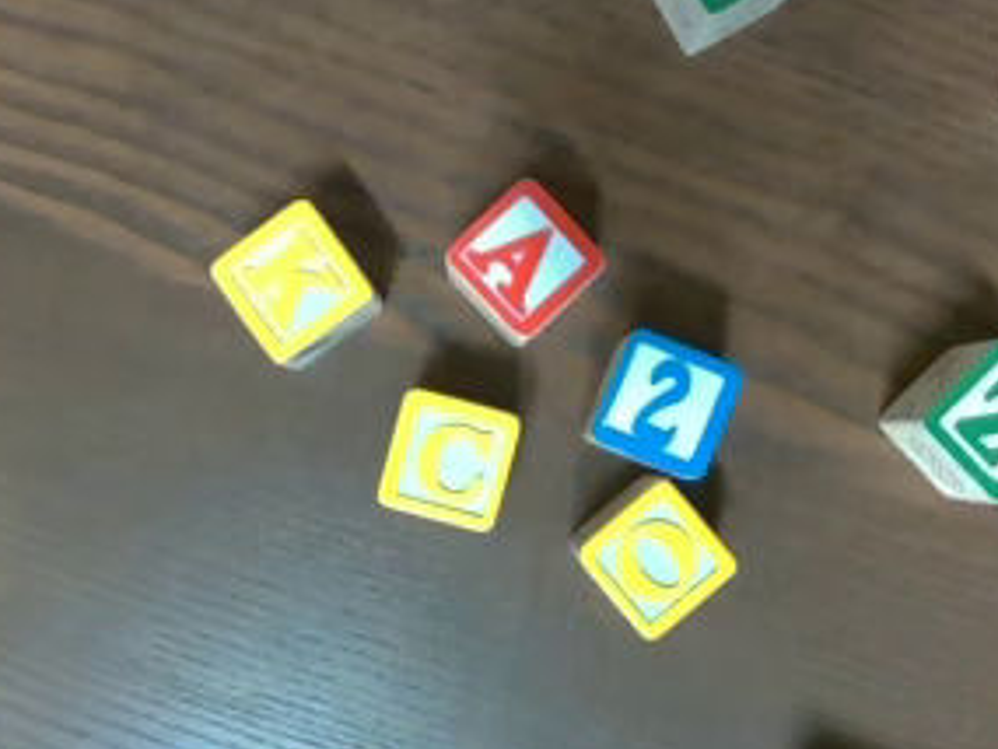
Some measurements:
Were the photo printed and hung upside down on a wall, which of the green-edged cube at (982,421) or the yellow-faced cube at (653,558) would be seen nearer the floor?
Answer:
The green-edged cube.
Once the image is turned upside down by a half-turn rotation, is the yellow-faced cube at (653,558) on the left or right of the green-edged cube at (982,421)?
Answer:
Right.
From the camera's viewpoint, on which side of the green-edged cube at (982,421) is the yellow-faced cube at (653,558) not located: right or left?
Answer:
Right.
